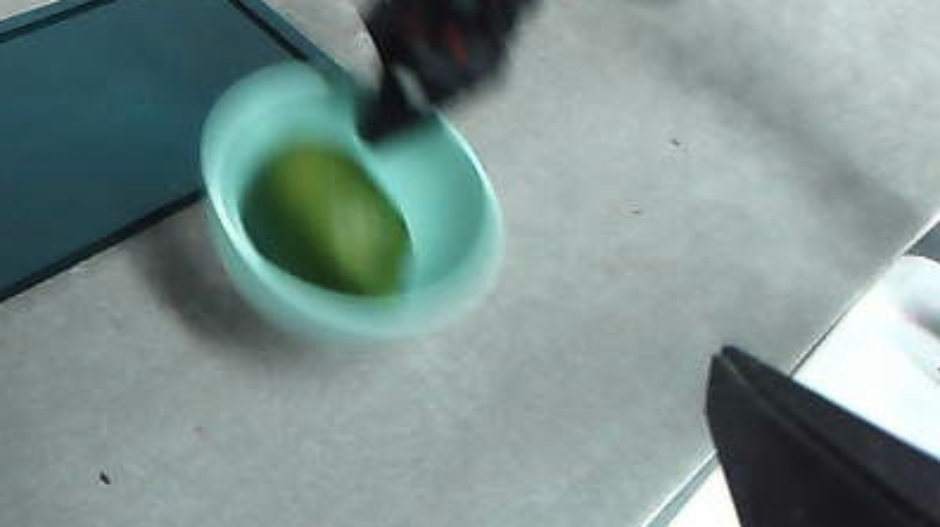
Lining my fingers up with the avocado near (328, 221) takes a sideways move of 0.5 cm right.
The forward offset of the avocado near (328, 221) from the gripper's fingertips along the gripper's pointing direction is 30.9 cm.
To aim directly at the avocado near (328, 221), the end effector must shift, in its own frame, down.
